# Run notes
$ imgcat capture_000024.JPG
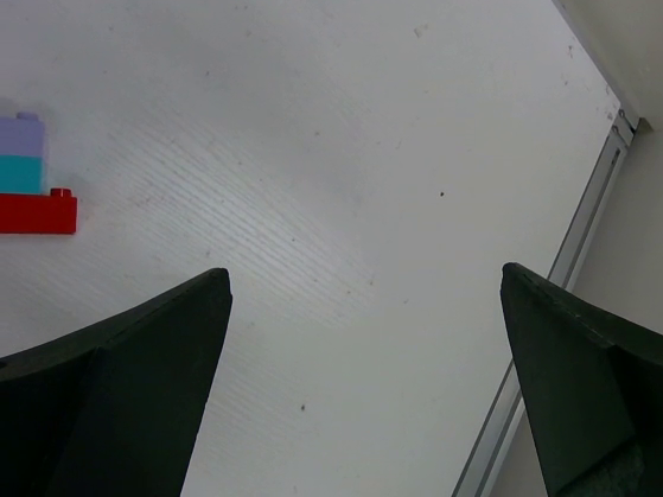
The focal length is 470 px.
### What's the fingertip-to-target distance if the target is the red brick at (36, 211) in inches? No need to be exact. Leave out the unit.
8

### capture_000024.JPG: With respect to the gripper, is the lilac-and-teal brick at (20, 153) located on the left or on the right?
left

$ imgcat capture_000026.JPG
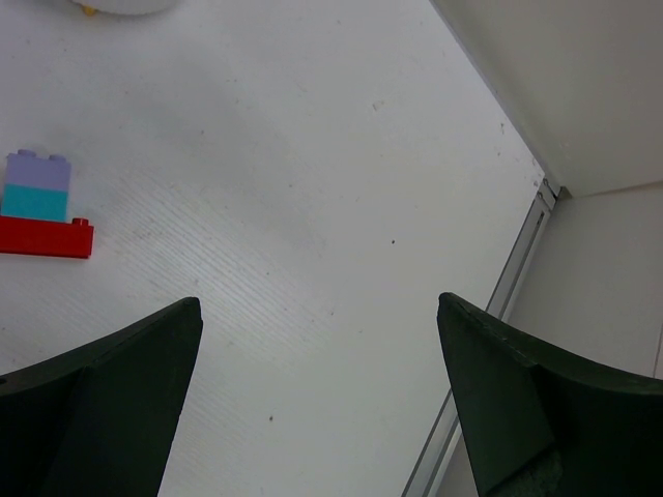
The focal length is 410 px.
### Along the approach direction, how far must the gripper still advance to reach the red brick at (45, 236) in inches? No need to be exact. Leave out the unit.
3

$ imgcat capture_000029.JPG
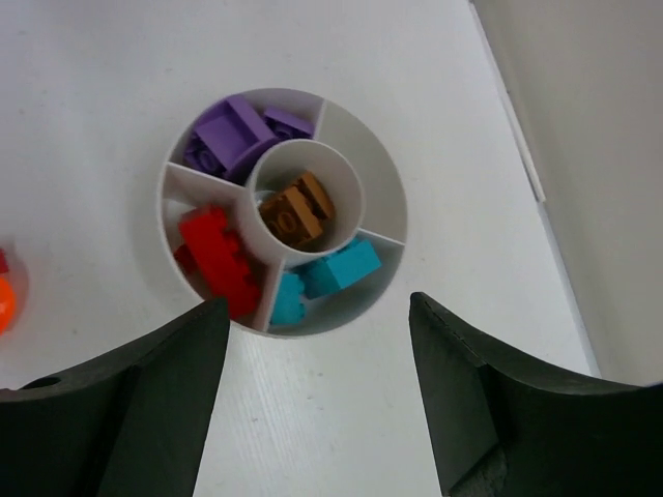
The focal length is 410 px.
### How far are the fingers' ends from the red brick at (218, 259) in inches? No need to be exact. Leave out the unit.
4

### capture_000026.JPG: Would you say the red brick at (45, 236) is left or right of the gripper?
left

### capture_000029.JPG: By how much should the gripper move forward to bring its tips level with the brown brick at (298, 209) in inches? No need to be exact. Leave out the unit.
3

